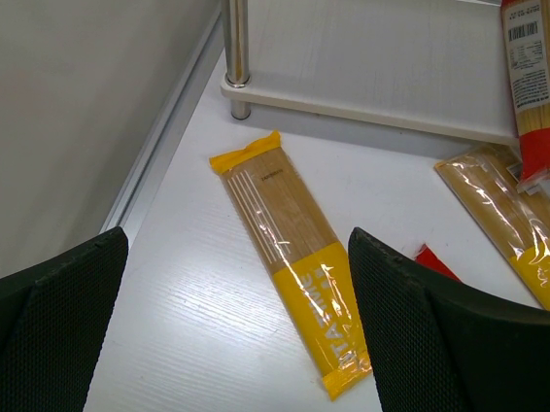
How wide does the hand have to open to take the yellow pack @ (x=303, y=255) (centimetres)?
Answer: My estimate is 8.0 centimetres.
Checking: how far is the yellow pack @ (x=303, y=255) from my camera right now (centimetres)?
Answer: About 39.5 centimetres from the camera.
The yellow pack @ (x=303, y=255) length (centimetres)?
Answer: Estimated 26.7 centimetres.
